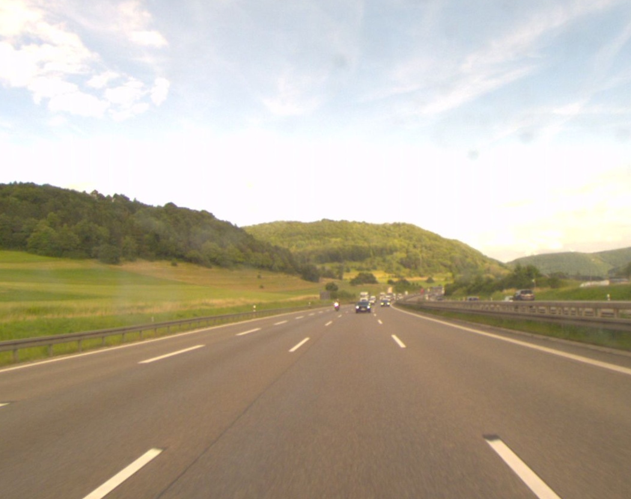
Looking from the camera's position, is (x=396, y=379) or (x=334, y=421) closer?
(x=334, y=421)

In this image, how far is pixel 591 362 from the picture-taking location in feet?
40.2

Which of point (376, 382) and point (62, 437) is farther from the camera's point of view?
point (376, 382)

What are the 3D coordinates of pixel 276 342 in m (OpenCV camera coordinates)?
(-1.49, 3.78, 21.77)

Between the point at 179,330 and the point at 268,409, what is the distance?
86.0ft

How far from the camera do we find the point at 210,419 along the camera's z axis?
786 centimetres

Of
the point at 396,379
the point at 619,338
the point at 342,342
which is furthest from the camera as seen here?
the point at 342,342

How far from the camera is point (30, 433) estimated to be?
7.56 metres

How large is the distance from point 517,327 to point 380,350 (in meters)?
7.87

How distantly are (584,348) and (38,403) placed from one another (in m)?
13.2

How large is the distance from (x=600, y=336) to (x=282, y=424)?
11990 millimetres

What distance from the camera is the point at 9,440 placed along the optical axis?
23.4ft

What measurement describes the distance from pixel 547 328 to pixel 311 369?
34.3ft

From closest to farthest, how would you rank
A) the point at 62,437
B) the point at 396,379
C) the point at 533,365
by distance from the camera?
the point at 62,437
the point at 396,379
the point at 533,365

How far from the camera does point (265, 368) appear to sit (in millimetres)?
13510

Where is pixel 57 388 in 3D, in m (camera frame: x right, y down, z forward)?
(-5.52, 3.03, 12.01)

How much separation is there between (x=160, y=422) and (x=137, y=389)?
11.4ft

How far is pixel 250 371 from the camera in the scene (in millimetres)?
13165

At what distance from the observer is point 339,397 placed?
29.4 ft

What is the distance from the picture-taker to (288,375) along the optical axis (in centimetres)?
1216

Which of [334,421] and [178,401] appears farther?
[178,401]

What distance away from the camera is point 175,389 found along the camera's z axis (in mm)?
10781

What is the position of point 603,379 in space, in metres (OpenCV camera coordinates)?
(5.58, 2.49, 9.96)
